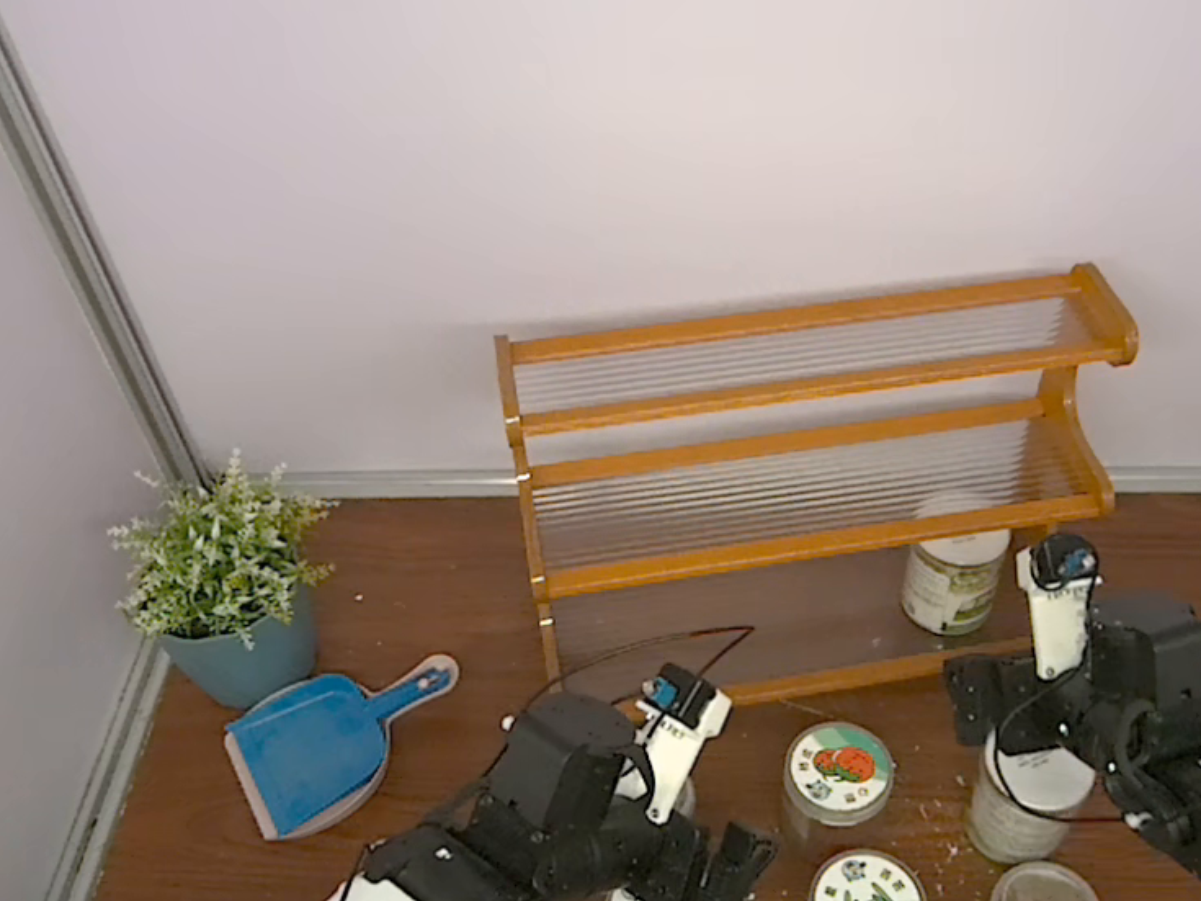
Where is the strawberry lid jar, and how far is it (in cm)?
(835, 774), 91.6 cm
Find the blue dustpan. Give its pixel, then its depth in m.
(306, 751), 1.028 m
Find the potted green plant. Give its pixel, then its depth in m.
(223, 569), 0.972 m
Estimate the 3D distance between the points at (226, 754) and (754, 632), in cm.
58.1
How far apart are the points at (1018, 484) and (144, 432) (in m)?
0.865
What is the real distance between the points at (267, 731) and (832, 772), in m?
0.497
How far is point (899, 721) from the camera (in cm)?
105.3
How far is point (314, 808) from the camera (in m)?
0.981
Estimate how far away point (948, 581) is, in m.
1.037
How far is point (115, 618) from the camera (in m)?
0.965
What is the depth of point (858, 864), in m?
0.868
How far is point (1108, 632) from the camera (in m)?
0.683
